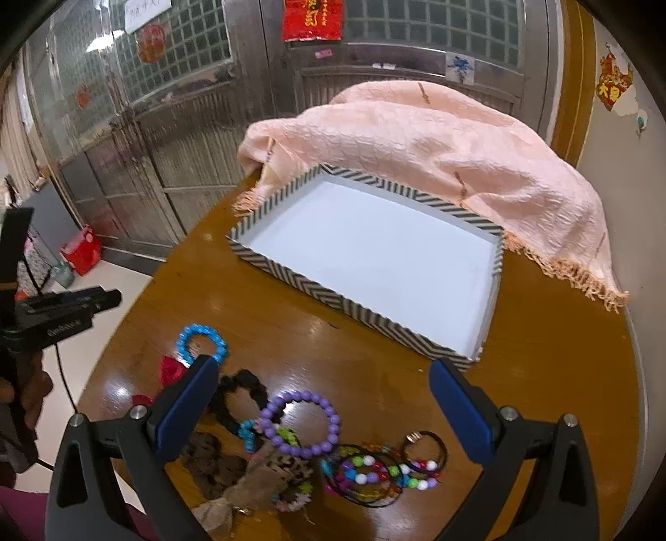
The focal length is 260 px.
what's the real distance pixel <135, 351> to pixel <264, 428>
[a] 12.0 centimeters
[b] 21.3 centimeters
b

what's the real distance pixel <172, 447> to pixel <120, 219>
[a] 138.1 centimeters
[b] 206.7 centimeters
b

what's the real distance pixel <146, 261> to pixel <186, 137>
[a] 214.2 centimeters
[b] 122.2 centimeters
b

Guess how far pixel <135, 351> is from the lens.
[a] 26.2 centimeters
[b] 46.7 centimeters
a

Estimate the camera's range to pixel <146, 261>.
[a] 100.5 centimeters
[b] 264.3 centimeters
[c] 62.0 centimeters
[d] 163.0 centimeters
d

